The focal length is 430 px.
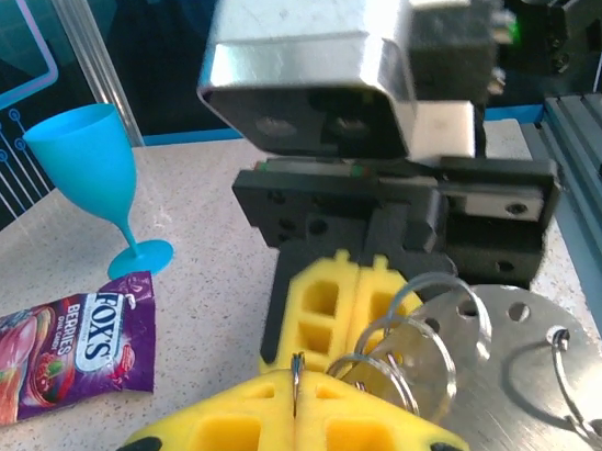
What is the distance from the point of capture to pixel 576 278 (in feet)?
1.128

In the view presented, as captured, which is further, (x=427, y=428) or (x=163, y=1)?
(x=163, y=1)

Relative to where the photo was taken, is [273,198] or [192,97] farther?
[192,97]

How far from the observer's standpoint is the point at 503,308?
0.108 metres

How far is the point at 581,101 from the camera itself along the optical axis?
1.991ft

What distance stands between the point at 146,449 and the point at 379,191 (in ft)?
0.308

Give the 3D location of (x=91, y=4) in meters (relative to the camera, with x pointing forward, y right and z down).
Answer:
(0.711, -0.351, -0.369)

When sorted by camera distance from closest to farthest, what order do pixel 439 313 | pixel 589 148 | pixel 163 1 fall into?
pixel 439 313 < pixel 589 148 < pixel 163 1

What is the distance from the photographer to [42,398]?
1.019 feet

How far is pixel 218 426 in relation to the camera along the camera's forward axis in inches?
2.74

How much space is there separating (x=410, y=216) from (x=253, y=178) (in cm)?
5.4

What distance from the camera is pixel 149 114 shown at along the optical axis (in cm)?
81.6

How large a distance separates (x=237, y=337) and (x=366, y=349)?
10.20 inches

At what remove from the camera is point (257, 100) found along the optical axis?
0.288 ft

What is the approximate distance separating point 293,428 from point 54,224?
2.058 ft

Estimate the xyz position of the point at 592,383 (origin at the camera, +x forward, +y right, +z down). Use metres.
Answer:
(0.092, 0.063, 0.034)

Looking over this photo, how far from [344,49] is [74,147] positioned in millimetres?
346

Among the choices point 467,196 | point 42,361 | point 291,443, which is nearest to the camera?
point 291,443

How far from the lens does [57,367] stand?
323 mm

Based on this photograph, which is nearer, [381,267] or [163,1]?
[381,267]

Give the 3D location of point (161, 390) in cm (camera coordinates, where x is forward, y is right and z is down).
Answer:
(32.4, -10.9, 12.8)

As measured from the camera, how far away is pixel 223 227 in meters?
0.502

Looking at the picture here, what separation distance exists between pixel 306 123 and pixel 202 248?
0.400 m
